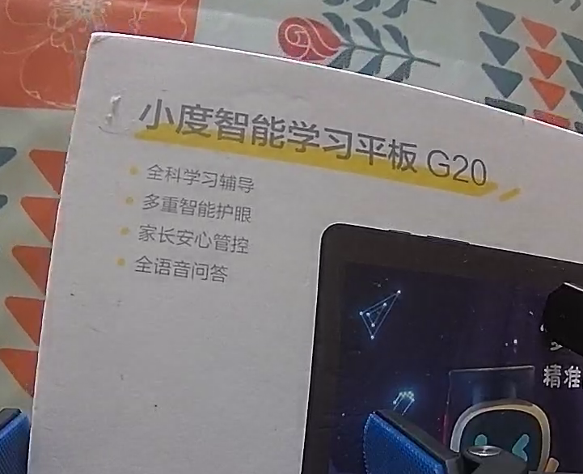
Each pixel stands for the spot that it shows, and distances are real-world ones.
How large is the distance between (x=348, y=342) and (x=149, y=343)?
50mm

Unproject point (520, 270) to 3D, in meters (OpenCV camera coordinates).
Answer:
(0.070, 0.009, 0.173)

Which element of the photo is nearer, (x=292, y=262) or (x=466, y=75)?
(x=292, y=262)

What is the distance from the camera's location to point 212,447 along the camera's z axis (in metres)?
0.137

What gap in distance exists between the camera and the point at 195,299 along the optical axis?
0.479 ft

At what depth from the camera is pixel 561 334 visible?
16.7 centimetres

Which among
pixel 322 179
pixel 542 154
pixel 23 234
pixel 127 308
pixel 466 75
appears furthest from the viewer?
pixel 466 75

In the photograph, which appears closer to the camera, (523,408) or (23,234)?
(523,408)

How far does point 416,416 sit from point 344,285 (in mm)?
40

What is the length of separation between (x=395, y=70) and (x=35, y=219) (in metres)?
0.174

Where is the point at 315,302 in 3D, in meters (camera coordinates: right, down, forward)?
(0.006, 0.017, 0.154)

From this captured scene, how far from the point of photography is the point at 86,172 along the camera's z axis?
14.9 cm

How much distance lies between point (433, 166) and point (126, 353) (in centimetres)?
10.0

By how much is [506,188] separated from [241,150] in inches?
3.24

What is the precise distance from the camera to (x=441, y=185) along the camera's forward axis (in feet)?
0.563

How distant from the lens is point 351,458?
0.145m

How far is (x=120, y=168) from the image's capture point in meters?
0.151

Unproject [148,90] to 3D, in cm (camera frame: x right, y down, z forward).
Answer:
(-3.8, -4.0, 15.8)

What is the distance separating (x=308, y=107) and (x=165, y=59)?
0.042 m

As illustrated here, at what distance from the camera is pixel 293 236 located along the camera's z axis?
157 mm

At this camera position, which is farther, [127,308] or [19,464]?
[127,308]

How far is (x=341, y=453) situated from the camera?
14.5 cm

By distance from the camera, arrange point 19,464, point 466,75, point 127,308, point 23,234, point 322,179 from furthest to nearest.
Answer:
point 466,75 → point 23,234 → point 322,179 → point 127,308 → point 19,464
